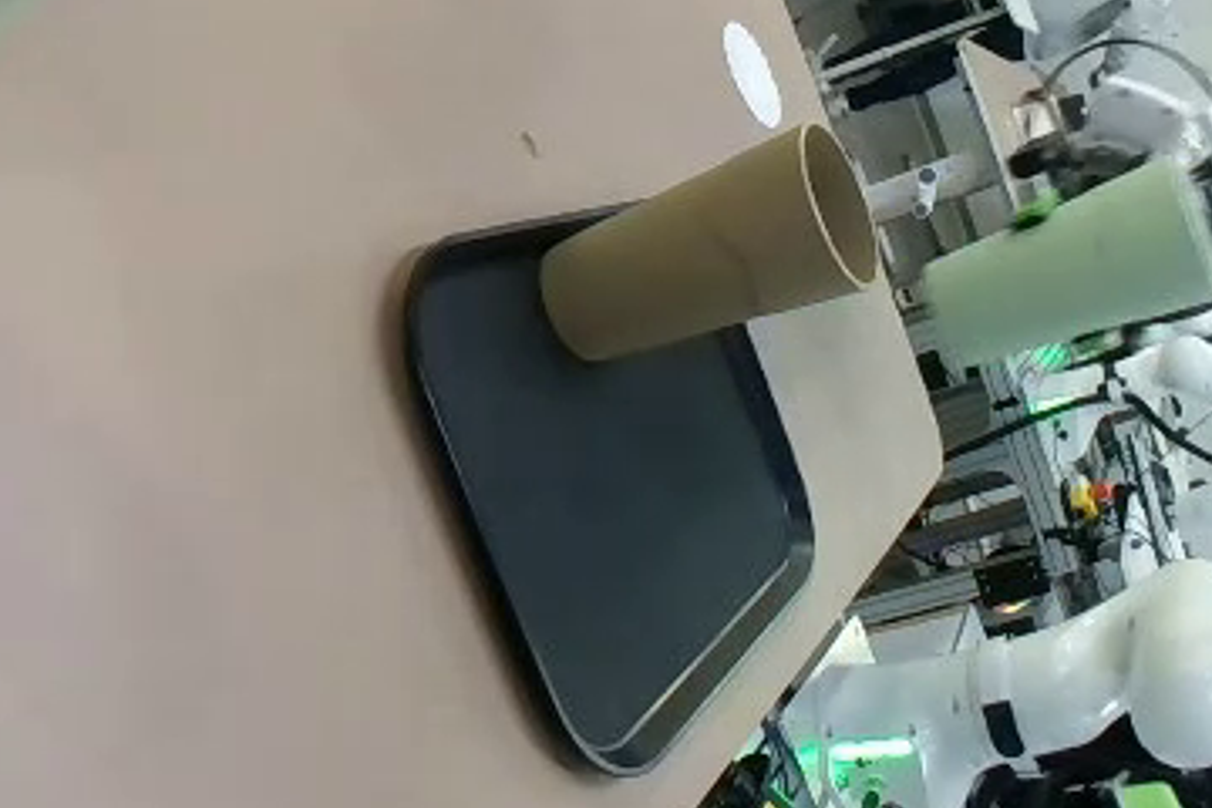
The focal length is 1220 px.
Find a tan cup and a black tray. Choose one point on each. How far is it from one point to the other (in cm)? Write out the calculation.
Tan cup: at (769, 233), depth ≈ 55.0 cm
Black tray: at (634, 496), depth ≈ 64.3 cm
Offset across the image ≈ 14.6 cm
Depth offset = 64.3 - 55.0 = 9.3 cm
Total distance = √(offset across the image² + depth offset²) = √(14.6² + 9.3²) = 17.3 cm
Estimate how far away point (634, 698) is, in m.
0.585
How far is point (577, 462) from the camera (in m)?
0.602
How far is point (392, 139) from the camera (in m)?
0.535
